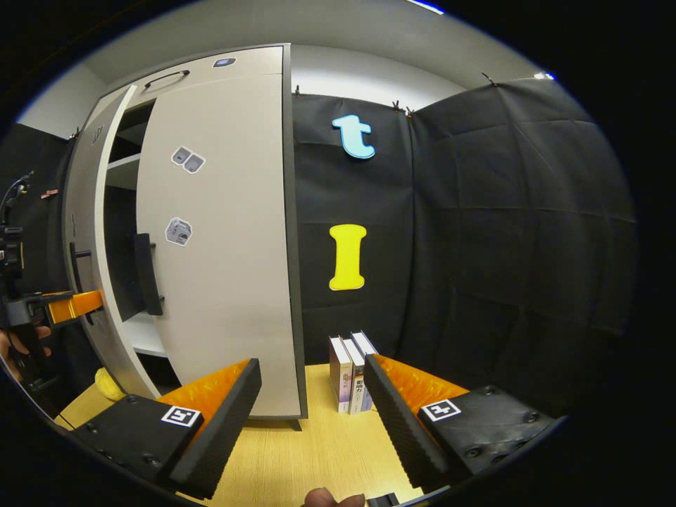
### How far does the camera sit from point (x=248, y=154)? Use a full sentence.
The estimated depth of point (x=248, y=154) from the camera is 28.6 cm.

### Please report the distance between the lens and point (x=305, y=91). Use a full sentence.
From where the picture was taken, point (x=305, y=91) is about 91.7 cm away.

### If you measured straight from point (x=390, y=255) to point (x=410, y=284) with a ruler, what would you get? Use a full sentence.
The Euclidean distance from point (x=390, y=255) to point (x=410, y=284) measures 21.7 cm.

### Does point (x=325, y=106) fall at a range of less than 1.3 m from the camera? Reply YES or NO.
YES.

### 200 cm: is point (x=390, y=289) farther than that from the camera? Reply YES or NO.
NO.

